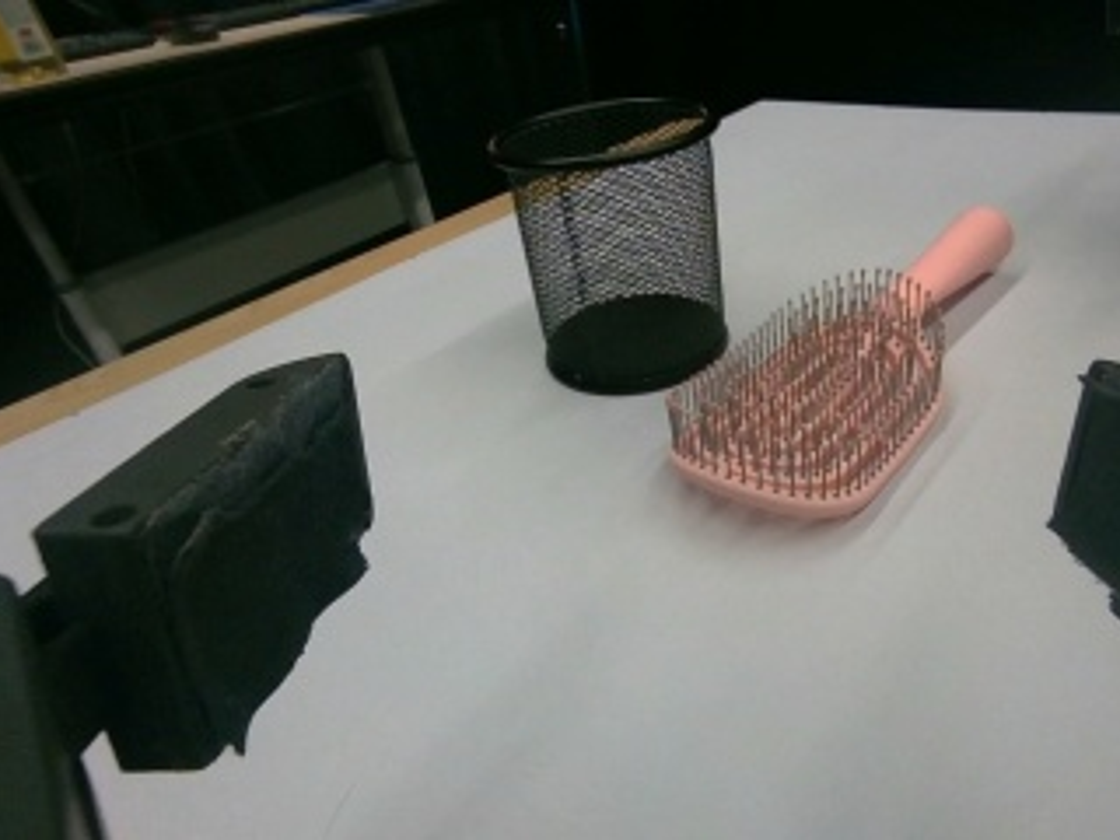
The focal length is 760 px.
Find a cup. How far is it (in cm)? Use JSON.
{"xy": [617, 239], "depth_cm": 28.2}
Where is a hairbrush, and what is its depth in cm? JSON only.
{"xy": [817, 383], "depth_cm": 27.3}
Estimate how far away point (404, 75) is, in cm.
219.2
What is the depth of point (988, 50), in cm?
111.5
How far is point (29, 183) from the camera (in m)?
1.35
